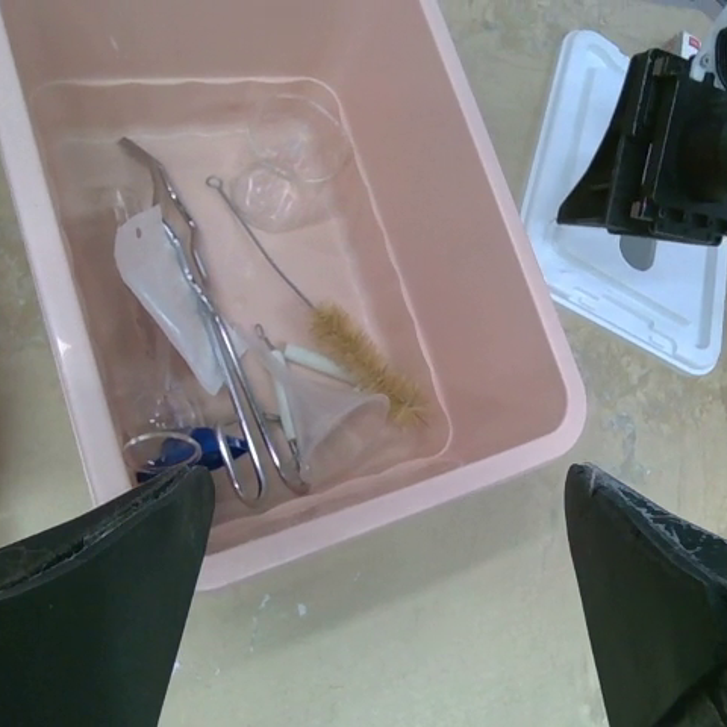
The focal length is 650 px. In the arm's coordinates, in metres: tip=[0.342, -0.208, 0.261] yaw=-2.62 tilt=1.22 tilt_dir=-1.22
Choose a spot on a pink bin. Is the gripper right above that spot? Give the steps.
Pink bin: pixel (153, 71)
Where the gripper would land: (279, 527)
Offset right in the image ≈ -0.072 m
Offset up in the image ≈ 0.258 m
Image right, in the arm's axes = (cos(yaw), sin(yaw)) = (cos(-2.62), sin(-2.62)) = (-0.867, -0.498)
Image up, in the arm's axes = (-sin(yaw), cos(yaw)) = (0.498, -0.867)
Move = offset right × image right + offset up × image up = -0.072 × (-0.867, -0.498) + 0.258 × (0.498, -0.867) = (0.191, -0.188) m
New position = tip + move = (0.342, -0.208) + (0.191, -0.188) = (0.533, -0.396) m
Length of the move = √(0.191² + (-0.188)²) = 0.268 m
Lined up (within 0.02 m)? 0.268 ≥ 0.02, so no
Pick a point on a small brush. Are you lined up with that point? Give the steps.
Small brush: pixel (346, 344)
Where the gripper would land: (279, 527)
Offset right in the image ≈ 0.058 m
Offset up in the image ≈ 0.123 m
Image right, in the arm's axes = (cos(yaw), sin(yaw)) = (cos(-2.62), sin(-2.62)) = (-0.867, -0.498)
Image up, in the arm's axes = (-sin(yaw), cos(yaw)) = (0.498, -0.867)
Move = offset right × image right + offset up × image up = 0.058 × (-0.867, -0.498) + 0.123 × (0.498, -0.867) = (0.011, -0.136) m
New position = tip + move = (0.342, -0.208) + (0.011, -0.136) = (0.353, -0.344) m
Length of the move = √(0.011² + (-0.136)²) = 0.136 m
Lined up (within 0.02 m)? 0.136 ≥ 0.02, so no
